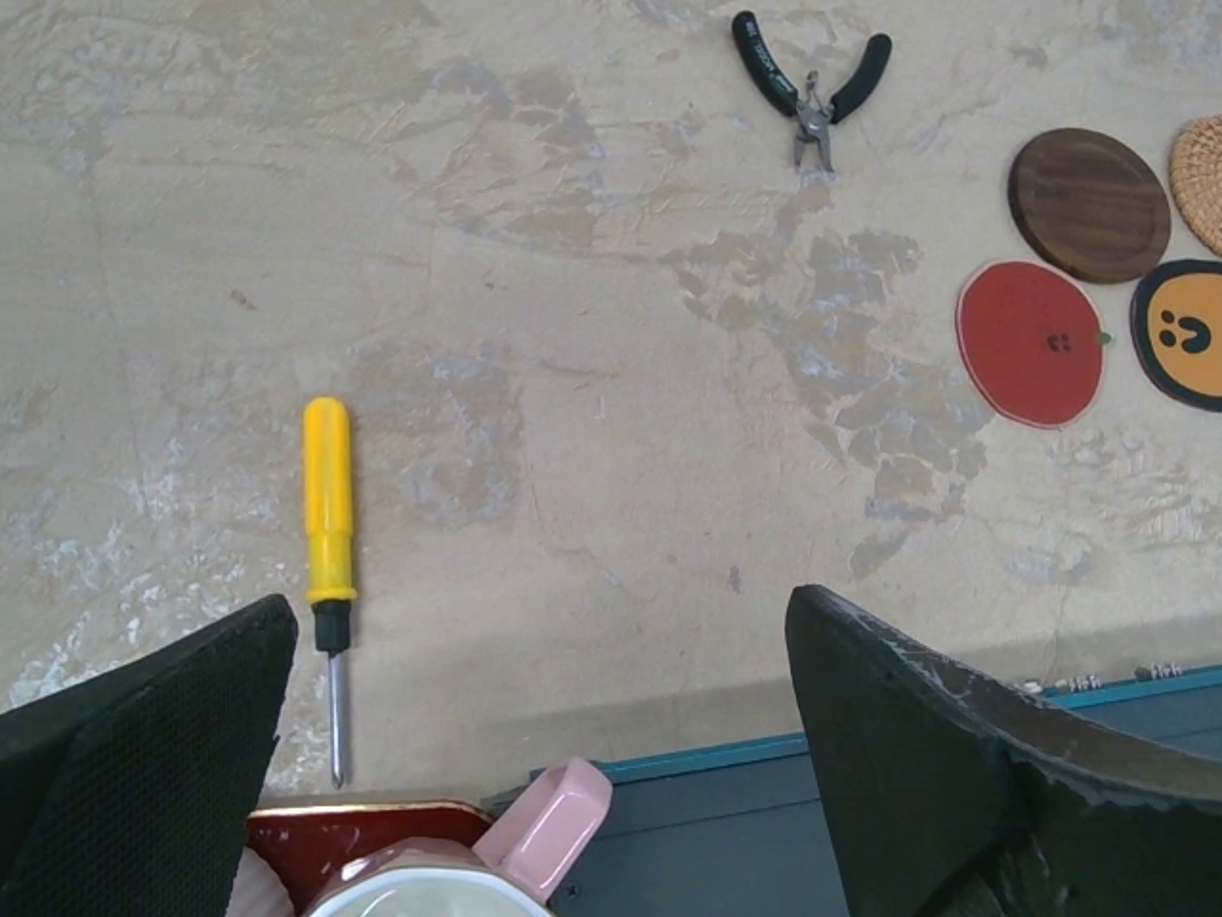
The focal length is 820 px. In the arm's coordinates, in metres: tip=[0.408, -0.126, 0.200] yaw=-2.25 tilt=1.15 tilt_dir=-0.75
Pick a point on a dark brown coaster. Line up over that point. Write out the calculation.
Dark brown coaster: at (1091, 211)
Spot straight below the gripper: (498, 672)
Error right in the image: about 0.296 m
Error up in the image: about 0.232 m
Image right, in the arm's axes = (cos(yaw), sin(yaw)) = (cos(-2.25), sin(-2.25)) = (-0.628, -0.778)
Image up, in the arm's axes = (-sin(yaw), cos(yaw)) = (0.778, -0.628)
Move = error right * image right + error up * image up = 0.296 * (-0.628, -0.778) + 0.232 * (0.778, -0.628) = (-0.005, -0.376) m
New position = tip + move = (0.408, -0.126) + (-0.005, -0.376) = (0.403, -0.502) m
Length of the move = sqrt((-0.005)^2 + (-0.376)^2) = 0.376 m
Lined up to begin with (within 0.02 m)? 0.376 >= 0.02, so no
